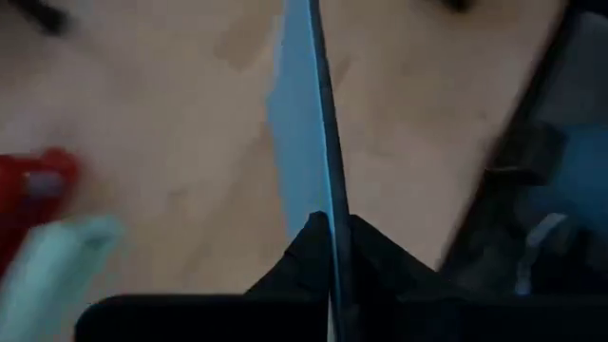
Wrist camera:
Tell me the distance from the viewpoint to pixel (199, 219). Somewhere near 27.9 centimetres.
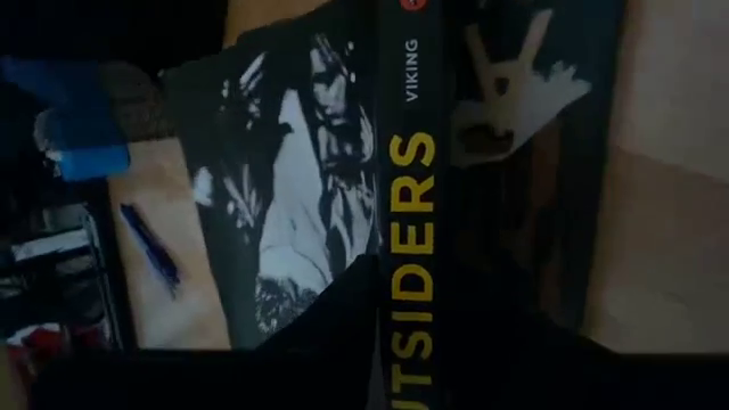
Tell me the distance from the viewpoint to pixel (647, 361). Somewhere near 3.5 centimetres.
